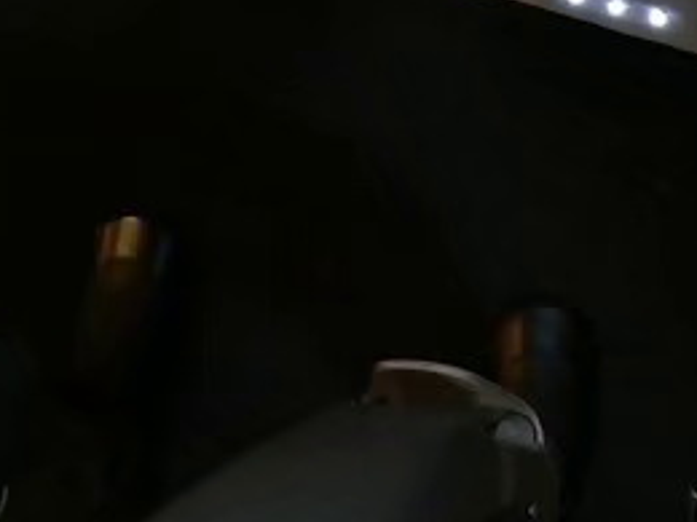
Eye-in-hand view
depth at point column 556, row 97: 0.644 m
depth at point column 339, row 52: 0.677 m
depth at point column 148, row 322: 0.701 m
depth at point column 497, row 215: 0.658 m
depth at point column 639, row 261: 0.637 m
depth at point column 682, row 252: 0.630 m
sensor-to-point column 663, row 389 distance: 0.636 m
